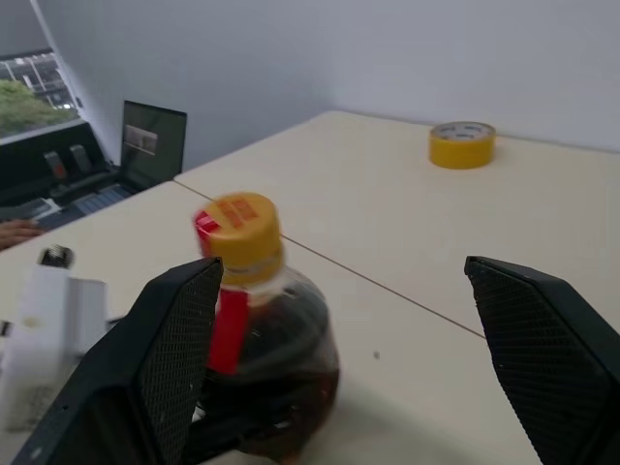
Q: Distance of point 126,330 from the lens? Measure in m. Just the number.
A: 0.065
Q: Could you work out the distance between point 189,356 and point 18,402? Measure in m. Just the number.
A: 0.078
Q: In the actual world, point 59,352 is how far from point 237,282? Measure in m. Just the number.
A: 0.060
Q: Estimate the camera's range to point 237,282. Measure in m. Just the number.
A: 0.144
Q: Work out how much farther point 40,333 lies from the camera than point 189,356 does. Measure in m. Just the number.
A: 0.041
